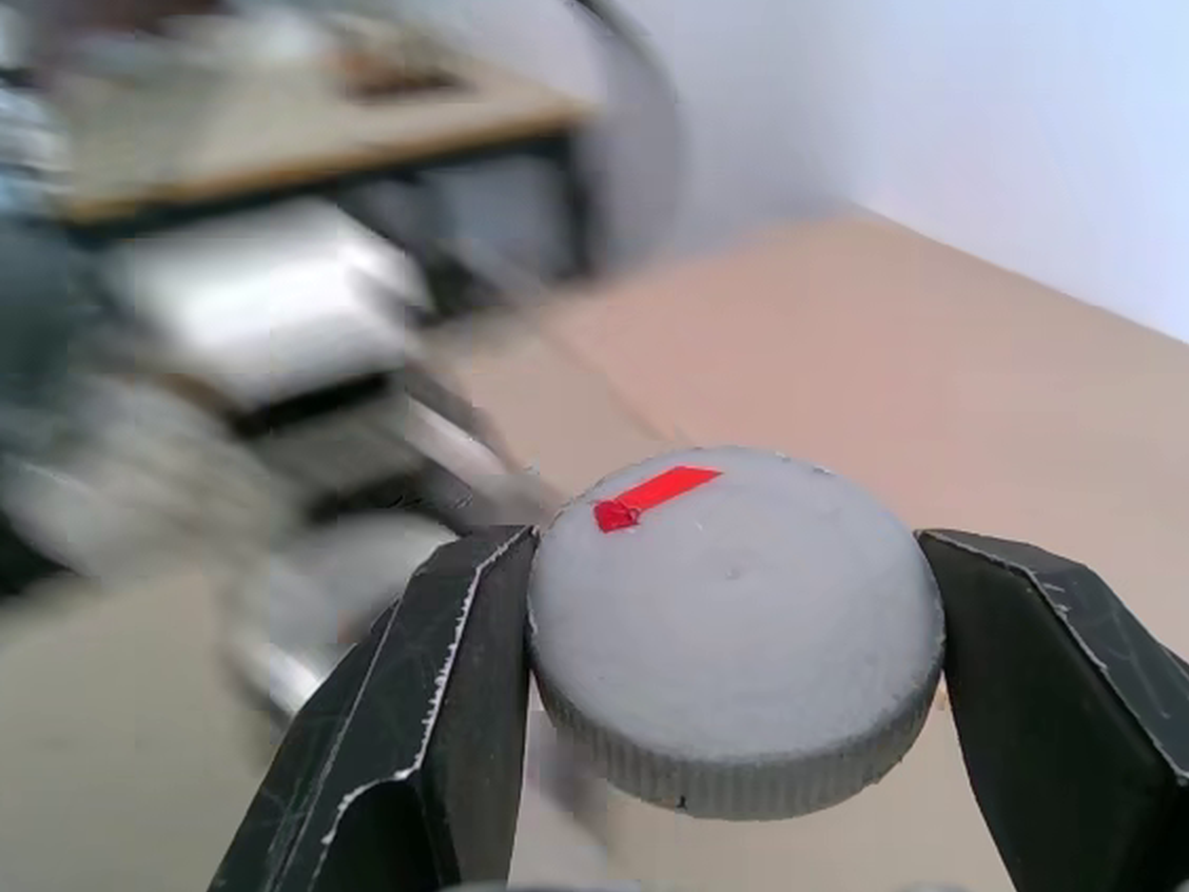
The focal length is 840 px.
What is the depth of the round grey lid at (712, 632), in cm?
9.4
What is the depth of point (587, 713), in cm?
8.5
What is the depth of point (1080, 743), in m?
0.07
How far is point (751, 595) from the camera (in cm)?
9.4
